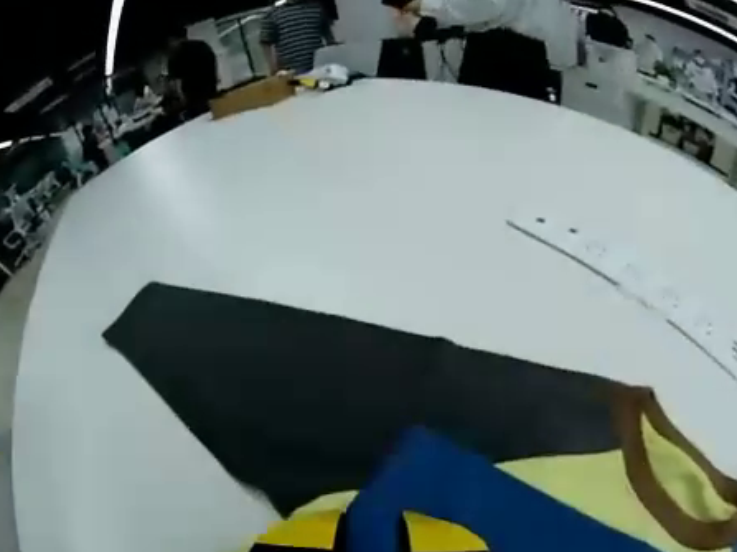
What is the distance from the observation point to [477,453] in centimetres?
16.0

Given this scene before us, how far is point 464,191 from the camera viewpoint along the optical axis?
14.94 inches

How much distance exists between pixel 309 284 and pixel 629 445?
26.3 centimetres

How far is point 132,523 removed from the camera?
0.476 ft

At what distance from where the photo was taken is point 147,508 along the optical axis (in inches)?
6.05

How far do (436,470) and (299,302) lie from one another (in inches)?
6.66

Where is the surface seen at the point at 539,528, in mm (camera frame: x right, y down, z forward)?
(86, 116, 121)

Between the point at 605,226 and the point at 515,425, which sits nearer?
the point at 515,425

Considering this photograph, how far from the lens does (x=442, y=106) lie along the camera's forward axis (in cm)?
70.7

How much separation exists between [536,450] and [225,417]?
7.59 inches

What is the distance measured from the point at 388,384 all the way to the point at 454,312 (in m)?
0.07

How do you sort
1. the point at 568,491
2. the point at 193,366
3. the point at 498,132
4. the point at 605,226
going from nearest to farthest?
the point at 568,491, the point at 193,366, the point at 605,226, the point at 498,132

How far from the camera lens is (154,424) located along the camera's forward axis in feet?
0.67

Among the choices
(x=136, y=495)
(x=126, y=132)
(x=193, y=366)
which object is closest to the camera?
(x=136, y=495)

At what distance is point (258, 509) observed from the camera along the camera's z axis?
153 mm

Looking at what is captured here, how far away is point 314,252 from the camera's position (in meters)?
0.33

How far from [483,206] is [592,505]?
295 mm

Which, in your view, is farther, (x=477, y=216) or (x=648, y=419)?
(x=477, y=216)

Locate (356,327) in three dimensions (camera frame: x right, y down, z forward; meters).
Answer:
(-0.008, 0.036, 0.245)

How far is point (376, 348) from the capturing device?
227 millimetres

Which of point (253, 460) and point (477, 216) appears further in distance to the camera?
point (477, 216)

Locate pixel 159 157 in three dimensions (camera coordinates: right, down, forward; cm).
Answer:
(-62.9, -40.2, 90.0)

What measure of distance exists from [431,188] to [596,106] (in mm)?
1932
